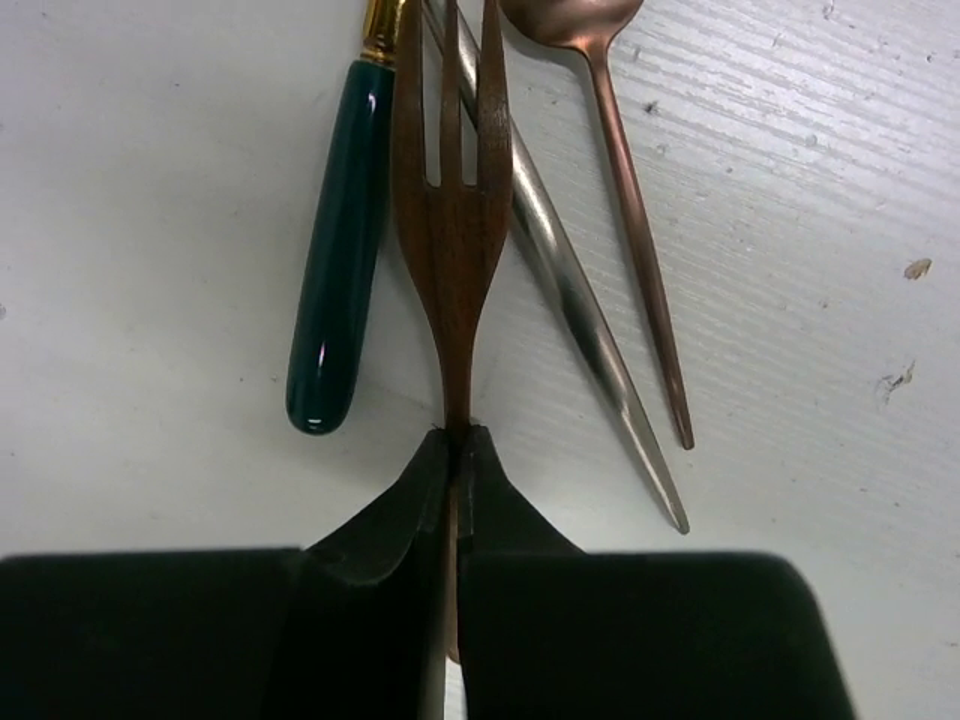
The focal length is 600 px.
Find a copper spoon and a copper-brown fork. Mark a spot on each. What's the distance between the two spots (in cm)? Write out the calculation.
Copper spoon: at (585, 26), depth ~ 11.4 cm
Copper-brown fork: at (452, 224), depth ~ 12.1 cm
Offset in the image plane ~ 4.6 cm
Depth offset = 12.1 - 11.4 = 0.7 cm
Straight-line distance = sqrt(offset in the image plane**2 + depth offset**2) = sqrt(4.6**2 + 0.7**2) = 4.7 cm
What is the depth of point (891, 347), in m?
0.14
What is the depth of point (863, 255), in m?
0.13
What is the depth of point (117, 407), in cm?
15.3
